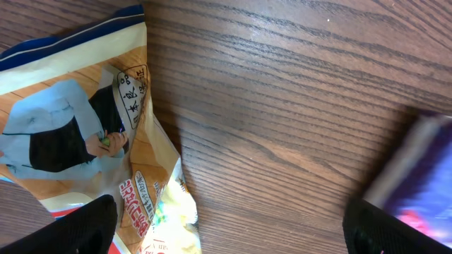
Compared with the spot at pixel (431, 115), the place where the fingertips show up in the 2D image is lower.
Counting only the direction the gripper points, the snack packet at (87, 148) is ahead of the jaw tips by 0.6 inches.
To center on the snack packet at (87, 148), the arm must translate left.
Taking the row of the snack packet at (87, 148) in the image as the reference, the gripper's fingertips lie below it.
